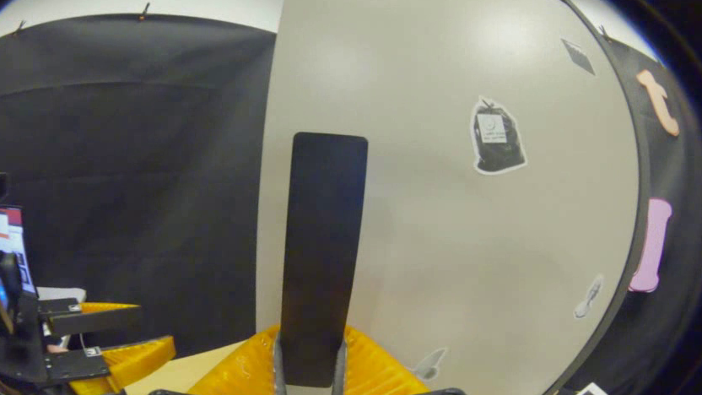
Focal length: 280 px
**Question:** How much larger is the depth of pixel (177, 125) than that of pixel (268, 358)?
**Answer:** Something like 61.2 centimeters.

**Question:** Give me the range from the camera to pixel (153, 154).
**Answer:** About 66.9 centimeters.

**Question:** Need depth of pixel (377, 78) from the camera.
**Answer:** Maybe 16.0 centimeters.

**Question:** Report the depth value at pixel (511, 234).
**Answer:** 15.7 centimeters or so.

